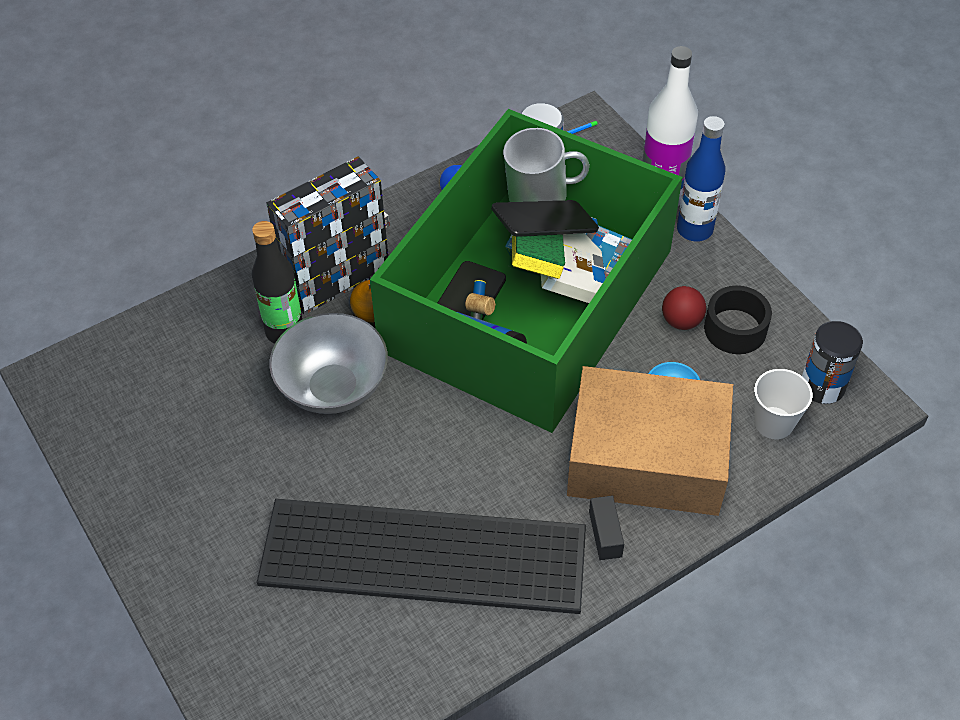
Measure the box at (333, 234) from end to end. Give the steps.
Real size: about 16.5 cm
Edge pixels: (286, 258), (383, 209)
Apparent size = sqrt((383 - 286)^2 + (258 - 209)^2) = 109 px
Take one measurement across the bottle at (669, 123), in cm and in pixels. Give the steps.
Real size: about 7.3 cm
Edge pixels: (648, 120), (695, 128)
Apparent size = sqrt((695 - 648)^2 + (128 - 120)^2) = 48 px
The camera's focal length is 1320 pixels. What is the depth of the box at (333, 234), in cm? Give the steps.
Distance from the camera = focal length * real size / apparent size = 1320 * 16.5 / 109 = 199.8 cm
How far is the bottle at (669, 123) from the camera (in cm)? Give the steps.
Distance from the camera = focal length * real size / apparent size = 1320 * 7.3 / 48 = 200.8 cm
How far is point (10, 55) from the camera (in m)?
3.788
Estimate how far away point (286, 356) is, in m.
1.962
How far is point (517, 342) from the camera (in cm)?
180.6
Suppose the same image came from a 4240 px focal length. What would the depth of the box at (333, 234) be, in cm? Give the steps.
Distance from the camera = focal length * real size / apparent size = 4240 * 16.5 / 109 = 641.8 cm
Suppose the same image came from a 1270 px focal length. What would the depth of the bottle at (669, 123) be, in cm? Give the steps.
Distance from the camera = focal length * real size / apparent size = 1270 * 7.3 / 48 = 193.1 cm
